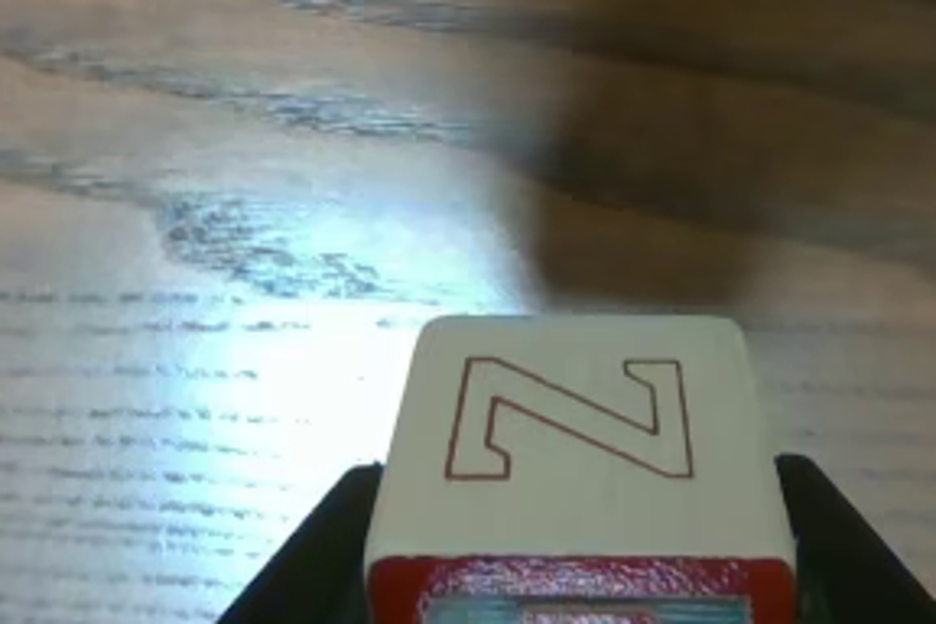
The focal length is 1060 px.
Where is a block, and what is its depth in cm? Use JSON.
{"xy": [583, 547], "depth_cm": 7.3}
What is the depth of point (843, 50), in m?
0.118
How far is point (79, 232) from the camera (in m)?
0.129
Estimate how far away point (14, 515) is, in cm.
14.0
